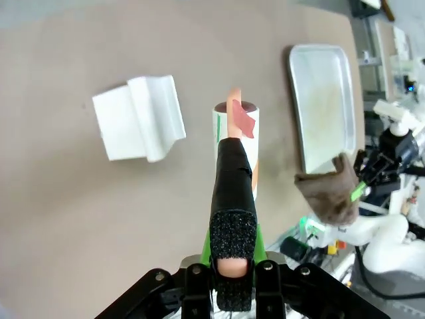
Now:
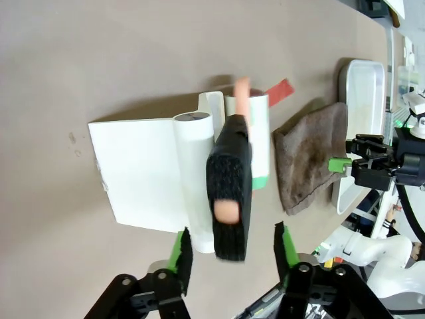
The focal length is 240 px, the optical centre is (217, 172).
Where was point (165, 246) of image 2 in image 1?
[143, 184]
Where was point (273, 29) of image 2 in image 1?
[212, 33]
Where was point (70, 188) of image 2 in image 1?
[80, 136]
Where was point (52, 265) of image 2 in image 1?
[64, 190]
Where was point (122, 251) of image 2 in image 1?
[112, 184]
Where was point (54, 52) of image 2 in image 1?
[71, 61]
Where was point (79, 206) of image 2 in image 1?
[85, 148]
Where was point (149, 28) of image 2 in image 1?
[123, 44]
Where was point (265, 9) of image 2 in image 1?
[203, 20]
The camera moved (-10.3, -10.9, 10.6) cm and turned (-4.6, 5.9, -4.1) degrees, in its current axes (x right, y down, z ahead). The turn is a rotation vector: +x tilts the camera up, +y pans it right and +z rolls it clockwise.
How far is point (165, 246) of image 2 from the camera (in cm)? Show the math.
Match in image 1: (143, 184)
Lens distortion: small
Corrected for the turn = (143, 184) rotated by (4.6, -5.9, 4.1) degrees = (115, 158)
Disparity in y = 158 - 246 = -88 px
Pixels from centre = 158 - 172 = -14 px
Depth = (focal length · move down - pixels from centre · move ahead) / disparity = (240 · (-10.9) - (-14) · 10.6) / (-88) = (-2616 - (-148.4)) / (-88) = -2467.6 / (-88) = 28.0 cm
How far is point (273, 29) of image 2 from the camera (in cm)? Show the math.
Match in image 1: (212, 33)
Lens distortion: too large to triangulate
Depth ≈ 27.0 cm
